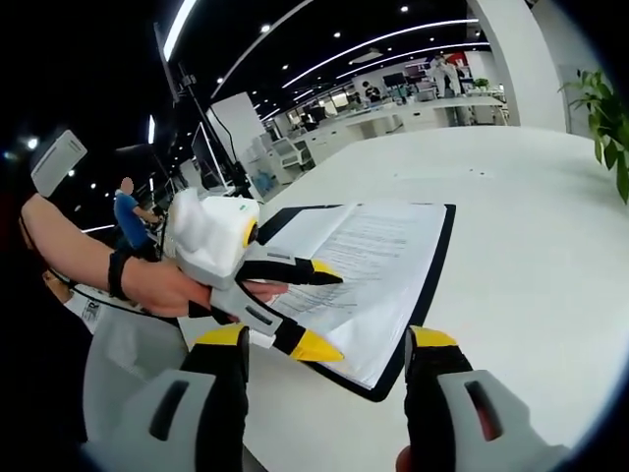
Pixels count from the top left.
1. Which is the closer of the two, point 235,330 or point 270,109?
point 235,330
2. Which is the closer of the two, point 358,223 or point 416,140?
point 358,223
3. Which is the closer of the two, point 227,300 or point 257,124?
point 227,300
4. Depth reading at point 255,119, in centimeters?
about 419.7cm
